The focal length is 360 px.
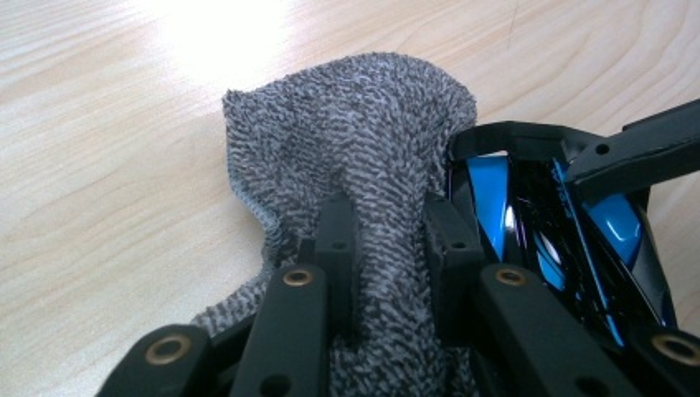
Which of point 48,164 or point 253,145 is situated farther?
point 48,164

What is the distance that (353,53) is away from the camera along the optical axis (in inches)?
6.86

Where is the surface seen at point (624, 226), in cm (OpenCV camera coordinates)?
(8.3, 0.8, 10.8)

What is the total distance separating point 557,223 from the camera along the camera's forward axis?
10.3 cm

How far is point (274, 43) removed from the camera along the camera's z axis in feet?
0.564

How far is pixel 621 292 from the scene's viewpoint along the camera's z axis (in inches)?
3.76

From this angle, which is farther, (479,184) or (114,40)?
(114,40)

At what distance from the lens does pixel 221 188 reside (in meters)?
0.133

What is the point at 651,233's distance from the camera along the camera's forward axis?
0.355 feet

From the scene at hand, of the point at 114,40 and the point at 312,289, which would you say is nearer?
the point at 312,289

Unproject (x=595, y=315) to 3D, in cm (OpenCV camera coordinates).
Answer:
(5.5, 2.6, 8.0)

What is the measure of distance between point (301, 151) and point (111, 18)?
0.147 metres

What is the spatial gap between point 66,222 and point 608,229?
17.4 cm

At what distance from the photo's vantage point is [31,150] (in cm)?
13.2

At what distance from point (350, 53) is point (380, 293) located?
134mm

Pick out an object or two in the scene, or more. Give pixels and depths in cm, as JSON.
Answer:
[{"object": "cloth", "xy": [355, 139], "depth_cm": 8.6}]

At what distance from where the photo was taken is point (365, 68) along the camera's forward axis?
9.5 centimetres
